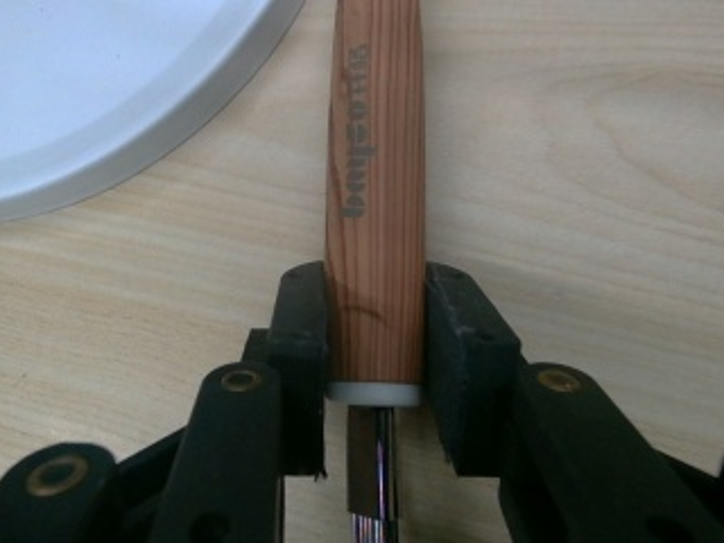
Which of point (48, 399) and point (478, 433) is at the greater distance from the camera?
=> point (48, 399)
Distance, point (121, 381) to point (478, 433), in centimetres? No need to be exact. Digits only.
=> 9
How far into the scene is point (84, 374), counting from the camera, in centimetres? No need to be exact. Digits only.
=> 12
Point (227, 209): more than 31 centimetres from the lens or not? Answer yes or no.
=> no
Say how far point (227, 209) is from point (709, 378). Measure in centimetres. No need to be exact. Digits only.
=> 11
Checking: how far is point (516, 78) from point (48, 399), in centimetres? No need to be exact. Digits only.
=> 14
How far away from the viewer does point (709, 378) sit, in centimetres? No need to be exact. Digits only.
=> 11
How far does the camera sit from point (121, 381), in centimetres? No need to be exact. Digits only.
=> 12
